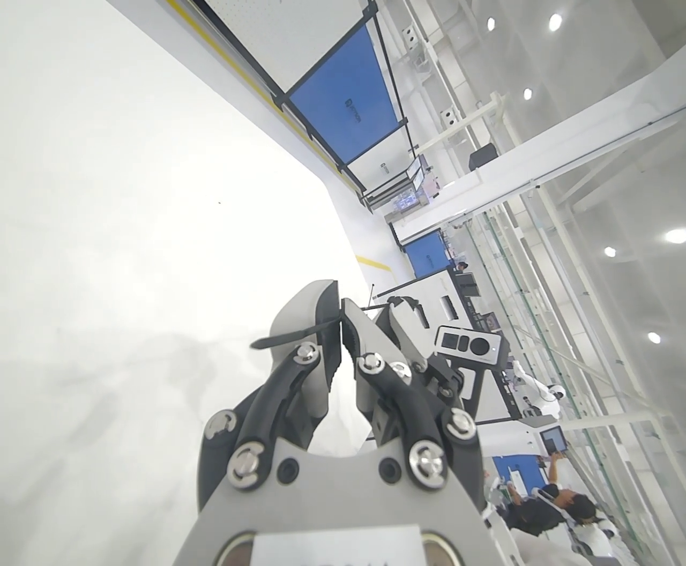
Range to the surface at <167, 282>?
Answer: 0.20 metres
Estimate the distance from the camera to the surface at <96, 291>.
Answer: 0.16 metres
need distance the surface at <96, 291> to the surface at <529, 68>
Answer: 5.67 metres
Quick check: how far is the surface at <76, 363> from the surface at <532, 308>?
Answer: 6.20 metres
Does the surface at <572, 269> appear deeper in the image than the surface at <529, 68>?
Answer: yes
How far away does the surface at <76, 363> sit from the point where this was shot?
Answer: 0.14 metres
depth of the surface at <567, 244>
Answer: 4.04 metres
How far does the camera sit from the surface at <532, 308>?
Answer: 4.85 metres
